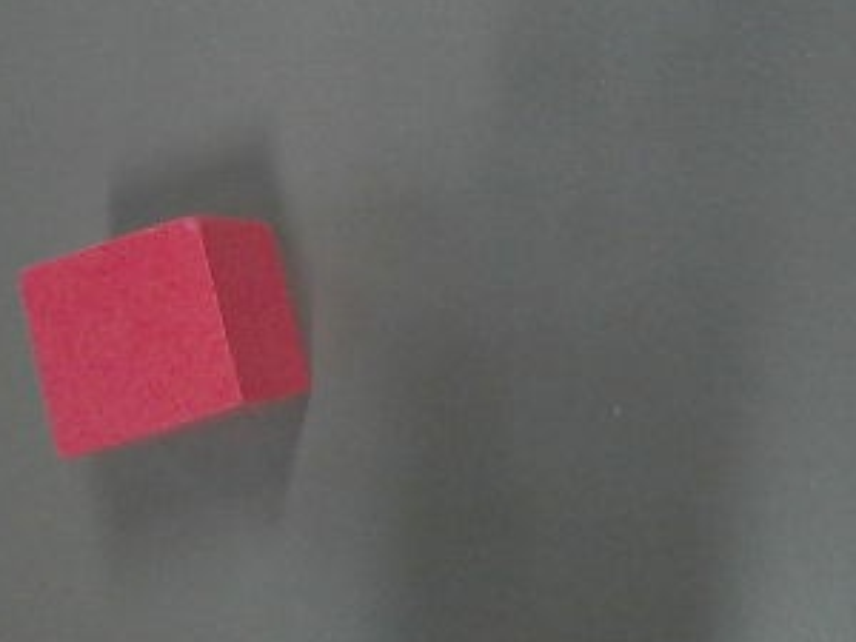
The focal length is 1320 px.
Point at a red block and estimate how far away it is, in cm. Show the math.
Location: (164, 326)
Endpoints: (39, 361), (287, 295)
Span in pixels = sqrt((287 - 39)**2 + (361 - 295)**2) = 257 px
True span ~ 6.5 cm
Distance from the camera = focal length * true span / span in pixels = 1320 * 6.5 / 257 = 33.4 cm
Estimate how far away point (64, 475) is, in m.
0.375
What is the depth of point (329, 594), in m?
0.363
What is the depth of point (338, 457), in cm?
36.7
